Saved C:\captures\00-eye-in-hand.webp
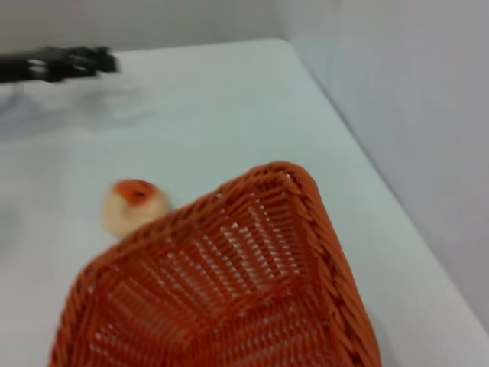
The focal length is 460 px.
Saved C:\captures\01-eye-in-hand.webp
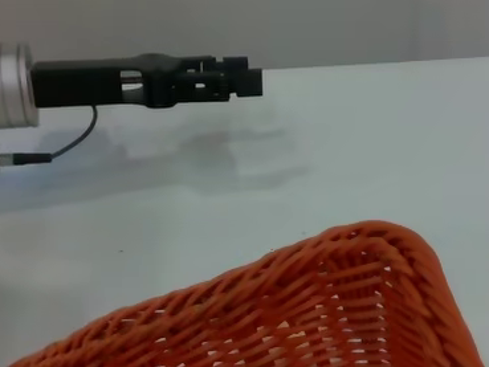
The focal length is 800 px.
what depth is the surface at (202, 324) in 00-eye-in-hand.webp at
40.1 cm
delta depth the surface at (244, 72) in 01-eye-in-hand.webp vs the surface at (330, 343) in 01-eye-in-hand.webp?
25.4 cm
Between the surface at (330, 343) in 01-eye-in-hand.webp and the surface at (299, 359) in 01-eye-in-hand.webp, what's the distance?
1.7 cm
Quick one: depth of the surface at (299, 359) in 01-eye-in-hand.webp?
38.2 cm
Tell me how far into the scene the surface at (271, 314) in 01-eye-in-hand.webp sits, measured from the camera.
37.2 cm
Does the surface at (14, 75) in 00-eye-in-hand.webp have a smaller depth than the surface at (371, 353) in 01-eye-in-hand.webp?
Nope
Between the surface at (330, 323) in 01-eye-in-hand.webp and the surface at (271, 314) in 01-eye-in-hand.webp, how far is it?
3.1 cm
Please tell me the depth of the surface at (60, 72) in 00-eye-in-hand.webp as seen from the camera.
56.6 cm
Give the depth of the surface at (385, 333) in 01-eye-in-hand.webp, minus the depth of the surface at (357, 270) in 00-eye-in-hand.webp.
-7.7 cm
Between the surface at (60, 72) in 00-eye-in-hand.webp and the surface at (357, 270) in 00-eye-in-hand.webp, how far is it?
41.6 cm
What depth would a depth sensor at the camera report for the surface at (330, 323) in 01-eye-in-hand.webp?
38.0 cm
